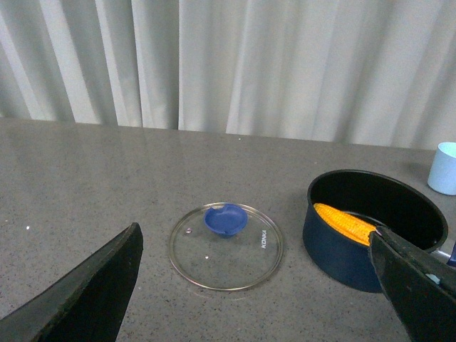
the corn depth: 36.1 cm
the lid physical width: 17.0 cm
more distant: the lid or the pot: the lid
